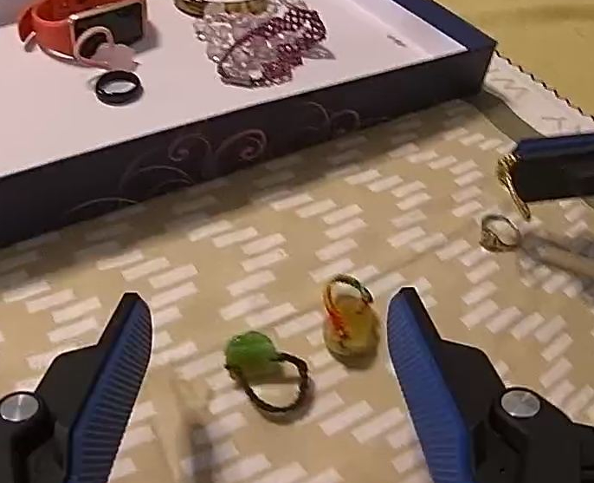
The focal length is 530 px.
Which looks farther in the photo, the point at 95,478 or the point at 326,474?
the point at 326,474

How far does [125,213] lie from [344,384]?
10.0cm

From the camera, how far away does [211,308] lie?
0.559ft

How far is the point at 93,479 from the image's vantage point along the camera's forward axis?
77mm

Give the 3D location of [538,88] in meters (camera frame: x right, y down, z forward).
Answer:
(0.150, -0.090, 0.296)

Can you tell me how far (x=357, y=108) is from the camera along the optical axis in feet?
0.74

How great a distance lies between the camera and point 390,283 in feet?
0.61

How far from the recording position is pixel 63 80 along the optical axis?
0.775ft

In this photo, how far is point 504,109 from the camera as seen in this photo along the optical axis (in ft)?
0.90

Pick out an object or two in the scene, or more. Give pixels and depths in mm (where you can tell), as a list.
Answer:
- green ring (262, 371)
- dark blue tray (175, 172): 192 mm
- yellow ring (349, 324)
- orange watch (81, 19): 232 mm
- black ring (119, 87)
- purple bead bracelet (267, 45)

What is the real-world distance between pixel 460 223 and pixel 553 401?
0.272ft

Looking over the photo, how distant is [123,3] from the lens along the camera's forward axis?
0.25 metres

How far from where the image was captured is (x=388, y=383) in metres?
0.16

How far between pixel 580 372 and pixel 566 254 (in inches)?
2.25

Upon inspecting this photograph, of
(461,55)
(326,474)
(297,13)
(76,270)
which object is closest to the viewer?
(326,474)

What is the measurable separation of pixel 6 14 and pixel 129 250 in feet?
0.65

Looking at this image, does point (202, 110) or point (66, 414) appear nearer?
point (66, 414)

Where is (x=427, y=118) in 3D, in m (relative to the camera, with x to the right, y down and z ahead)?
(0.066, -0.060, 0.257)
